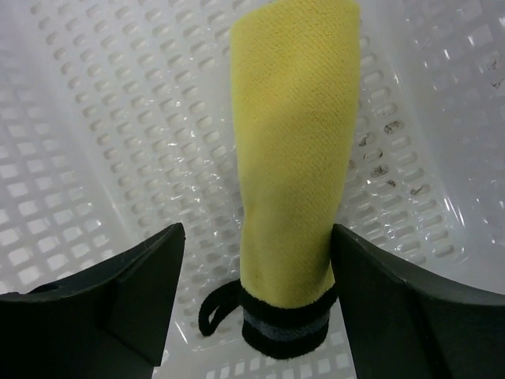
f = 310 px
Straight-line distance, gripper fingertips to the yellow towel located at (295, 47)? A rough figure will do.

0.08 metres

